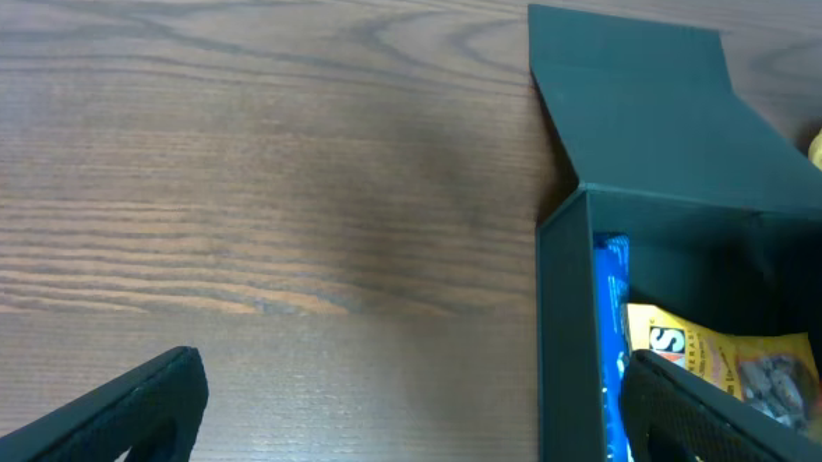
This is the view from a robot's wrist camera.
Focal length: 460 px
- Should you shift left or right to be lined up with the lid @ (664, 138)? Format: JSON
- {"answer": "right"}
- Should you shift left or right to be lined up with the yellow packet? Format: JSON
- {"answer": "right"}
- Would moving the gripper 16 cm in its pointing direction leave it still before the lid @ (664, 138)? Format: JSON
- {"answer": true}
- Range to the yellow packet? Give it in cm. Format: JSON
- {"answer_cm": 29.3}
